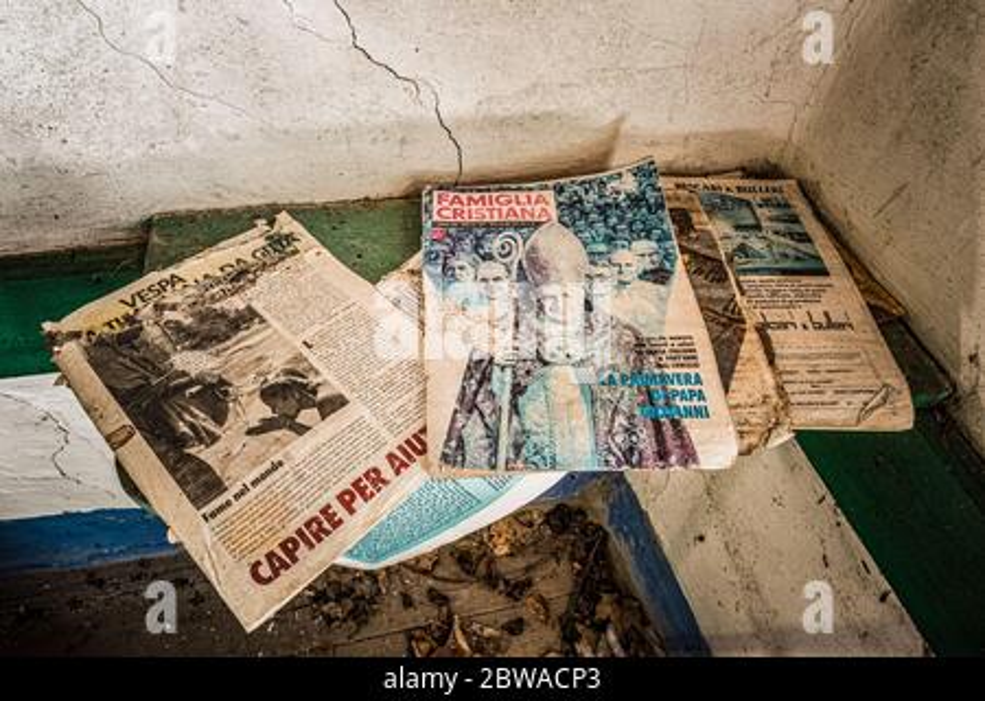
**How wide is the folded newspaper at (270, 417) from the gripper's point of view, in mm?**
Best guess: 208mm.

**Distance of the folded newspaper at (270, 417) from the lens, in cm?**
That's 48.8cm.

